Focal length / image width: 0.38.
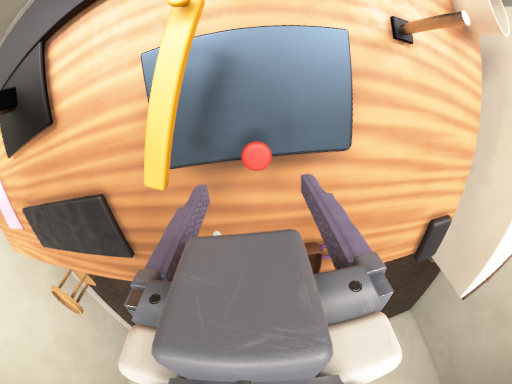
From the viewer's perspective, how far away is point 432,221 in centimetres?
32.8

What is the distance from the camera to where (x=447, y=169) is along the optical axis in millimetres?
277

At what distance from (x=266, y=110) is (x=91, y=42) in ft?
1.023

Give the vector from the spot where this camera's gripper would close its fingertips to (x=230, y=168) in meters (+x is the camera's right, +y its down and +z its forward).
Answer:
(-0.035, -0.030, 0.109)

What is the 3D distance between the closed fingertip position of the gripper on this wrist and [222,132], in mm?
69

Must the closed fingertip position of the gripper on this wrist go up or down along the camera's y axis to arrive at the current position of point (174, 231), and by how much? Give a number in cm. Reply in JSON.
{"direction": "down", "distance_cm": 2.6}

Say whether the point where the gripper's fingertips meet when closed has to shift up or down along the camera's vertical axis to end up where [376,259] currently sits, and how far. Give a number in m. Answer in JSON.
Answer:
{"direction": "down", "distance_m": 0.032}

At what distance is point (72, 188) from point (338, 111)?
0.492m

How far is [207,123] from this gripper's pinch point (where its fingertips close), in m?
0.083

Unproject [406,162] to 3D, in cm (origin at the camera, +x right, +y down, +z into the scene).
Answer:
(26.6, -5.2, 27.3)

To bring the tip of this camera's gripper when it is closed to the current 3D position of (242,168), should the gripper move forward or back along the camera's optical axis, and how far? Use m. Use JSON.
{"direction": "forward", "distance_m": 0.109}

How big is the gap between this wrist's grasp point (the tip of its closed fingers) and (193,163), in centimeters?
8.3

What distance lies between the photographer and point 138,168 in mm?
273

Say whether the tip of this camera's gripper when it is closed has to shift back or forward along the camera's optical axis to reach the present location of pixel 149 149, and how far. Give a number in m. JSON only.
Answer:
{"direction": "back", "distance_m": 0.041}

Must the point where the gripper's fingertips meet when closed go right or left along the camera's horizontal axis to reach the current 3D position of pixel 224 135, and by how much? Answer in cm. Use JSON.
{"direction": "left", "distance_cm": 3.1}

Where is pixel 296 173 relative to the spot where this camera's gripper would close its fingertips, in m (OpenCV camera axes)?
(0.061, -0.024, 0.114)

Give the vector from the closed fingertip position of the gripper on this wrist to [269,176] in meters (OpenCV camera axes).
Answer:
(0.021, -0.019, 0.116)

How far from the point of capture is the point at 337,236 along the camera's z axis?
3.54 inches

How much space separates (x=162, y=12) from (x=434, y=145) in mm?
497

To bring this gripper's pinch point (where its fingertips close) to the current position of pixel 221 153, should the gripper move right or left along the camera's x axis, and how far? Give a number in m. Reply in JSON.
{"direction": "left", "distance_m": 0.035}
